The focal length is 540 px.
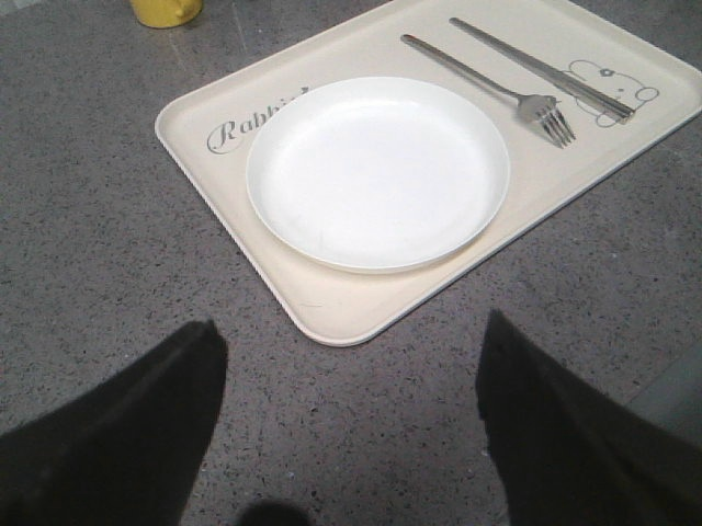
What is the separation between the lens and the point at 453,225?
358 millimetres

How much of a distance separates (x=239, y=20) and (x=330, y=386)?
0.384m

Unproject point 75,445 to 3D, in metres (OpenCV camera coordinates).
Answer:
(-0.035, 0.026, 0.069)

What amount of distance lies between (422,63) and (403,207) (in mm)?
167

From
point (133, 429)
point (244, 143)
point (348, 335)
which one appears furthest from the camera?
point (244, 143)

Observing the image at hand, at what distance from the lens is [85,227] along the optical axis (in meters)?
0.382

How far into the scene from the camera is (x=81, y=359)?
0.322m

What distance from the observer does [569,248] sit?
350 mm

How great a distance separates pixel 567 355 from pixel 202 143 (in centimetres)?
30.2

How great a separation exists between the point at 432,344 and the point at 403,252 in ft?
0.208

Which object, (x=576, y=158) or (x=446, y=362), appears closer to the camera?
(x=446, y=362)

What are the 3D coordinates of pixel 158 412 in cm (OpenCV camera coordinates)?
(-3.1, 2.8, 8.7)

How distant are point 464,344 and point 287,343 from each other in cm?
10.4

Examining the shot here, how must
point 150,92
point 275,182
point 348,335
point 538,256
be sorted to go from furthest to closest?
point 150,92 > point 275,182 > point 538,256 > point 348,335

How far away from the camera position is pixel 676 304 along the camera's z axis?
32.3 centimetres

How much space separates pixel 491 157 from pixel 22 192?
1.139ft

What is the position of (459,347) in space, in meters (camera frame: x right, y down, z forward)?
(0.062, 0.064, 0.313)

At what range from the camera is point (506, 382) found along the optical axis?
102 millimetres

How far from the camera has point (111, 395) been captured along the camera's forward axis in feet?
0.269

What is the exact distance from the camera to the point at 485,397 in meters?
0.112

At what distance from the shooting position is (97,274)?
1.173 feet

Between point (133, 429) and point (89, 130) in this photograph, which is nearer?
point (133, 429)

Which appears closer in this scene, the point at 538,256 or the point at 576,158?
the point at 538,256
